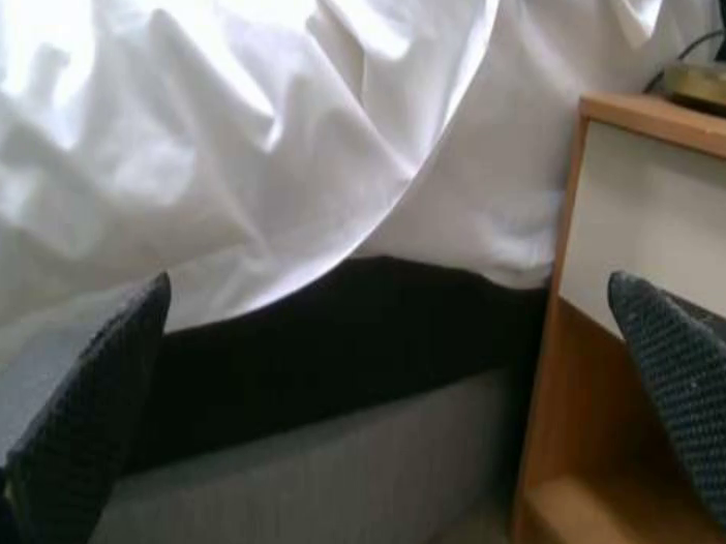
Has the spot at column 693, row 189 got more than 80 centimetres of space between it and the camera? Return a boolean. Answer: False
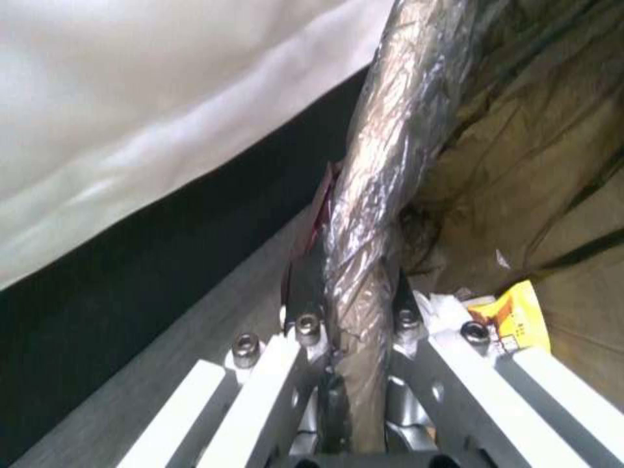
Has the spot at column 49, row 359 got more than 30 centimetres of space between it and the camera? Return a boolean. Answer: False
